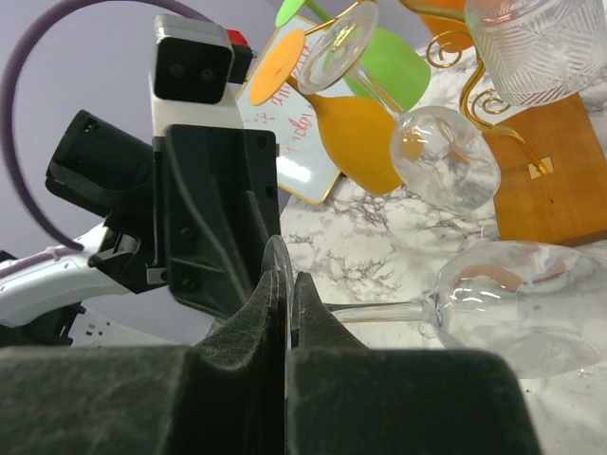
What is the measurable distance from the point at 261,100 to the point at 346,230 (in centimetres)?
42.2

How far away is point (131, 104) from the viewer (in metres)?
0.780

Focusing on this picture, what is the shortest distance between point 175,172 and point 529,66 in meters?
0.224

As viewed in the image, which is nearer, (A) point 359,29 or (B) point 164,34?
(B) point 164,34

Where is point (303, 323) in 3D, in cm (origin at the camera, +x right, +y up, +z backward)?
(-0.1, -2.2, -8.8)

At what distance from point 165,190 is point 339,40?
0.151m

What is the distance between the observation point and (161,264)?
22.3cm

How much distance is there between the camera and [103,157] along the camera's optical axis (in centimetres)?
26.1

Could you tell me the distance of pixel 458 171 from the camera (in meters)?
0.285

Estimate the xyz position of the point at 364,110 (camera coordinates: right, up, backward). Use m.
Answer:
(0.055, 0.113, -0.351)

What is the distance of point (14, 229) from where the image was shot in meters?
0.667

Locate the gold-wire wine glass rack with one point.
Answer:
(515, 136)

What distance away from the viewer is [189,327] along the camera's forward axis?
900 mm

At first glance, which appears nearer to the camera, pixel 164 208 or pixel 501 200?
pixel 164 208

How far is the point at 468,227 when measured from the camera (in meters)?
0.510

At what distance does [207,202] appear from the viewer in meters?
0.194

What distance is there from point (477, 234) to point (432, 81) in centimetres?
37.4

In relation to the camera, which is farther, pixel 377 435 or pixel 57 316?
pixel 57 316
